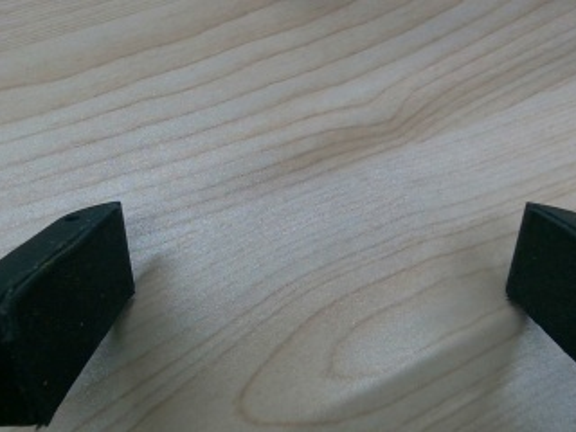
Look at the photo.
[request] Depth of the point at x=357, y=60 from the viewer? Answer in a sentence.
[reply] The distance between the lens and the point at x=357, y=60 is 0.126 metres.
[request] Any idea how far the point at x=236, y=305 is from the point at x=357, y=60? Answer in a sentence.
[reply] The vector from the point at x=236, y=305 to the point at x=357, y=60 has a length of 0.086 metres.
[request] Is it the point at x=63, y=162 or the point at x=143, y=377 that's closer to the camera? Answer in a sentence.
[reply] In the comparison between the point at x=63, y=162 and the point at x=143, y=377, the closer to the camera is the point at x=143, y=377.
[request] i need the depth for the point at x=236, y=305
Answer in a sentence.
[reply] The point at x=236, y=305 has a depth from the camera of 0.093 metres.
